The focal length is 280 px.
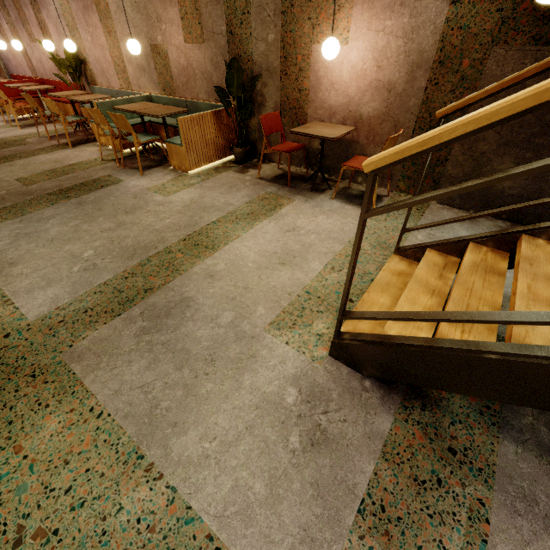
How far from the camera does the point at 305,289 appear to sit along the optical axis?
240cm

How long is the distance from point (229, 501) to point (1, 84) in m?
11.5

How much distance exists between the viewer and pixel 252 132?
4.79 m

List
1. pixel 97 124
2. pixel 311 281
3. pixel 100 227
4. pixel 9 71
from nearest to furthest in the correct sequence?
1. pixel 311 281
2. pixel 100 227
3. pixel 97 124
4. pixel 9 71

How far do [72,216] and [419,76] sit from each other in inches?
173

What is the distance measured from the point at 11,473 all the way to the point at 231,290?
163 centimetres

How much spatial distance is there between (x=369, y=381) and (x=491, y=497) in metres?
0.73

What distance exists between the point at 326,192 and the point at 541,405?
3289 millimetres

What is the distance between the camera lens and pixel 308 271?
102 inches

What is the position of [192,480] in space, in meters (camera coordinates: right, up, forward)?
(-0.41, -1.02, 1.36)

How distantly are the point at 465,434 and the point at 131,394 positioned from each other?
195cm

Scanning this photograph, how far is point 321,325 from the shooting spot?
82.7 inches

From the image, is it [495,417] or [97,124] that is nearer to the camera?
[495,417]

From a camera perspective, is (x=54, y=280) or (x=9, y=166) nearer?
(x=54, y=280)

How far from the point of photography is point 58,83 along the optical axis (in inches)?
303

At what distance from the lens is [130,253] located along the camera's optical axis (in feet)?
9.21

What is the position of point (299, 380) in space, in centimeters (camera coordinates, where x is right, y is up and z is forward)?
(16, -67, 176)

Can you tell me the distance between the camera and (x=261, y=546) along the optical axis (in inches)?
46.7

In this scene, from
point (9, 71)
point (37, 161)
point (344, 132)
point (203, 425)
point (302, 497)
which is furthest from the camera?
point (9, 71)

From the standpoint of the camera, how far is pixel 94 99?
5.52m

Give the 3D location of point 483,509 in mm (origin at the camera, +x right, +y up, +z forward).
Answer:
(968, -1088, 1277)

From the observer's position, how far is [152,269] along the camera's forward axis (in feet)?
8.59

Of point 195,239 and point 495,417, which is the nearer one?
point 495,417
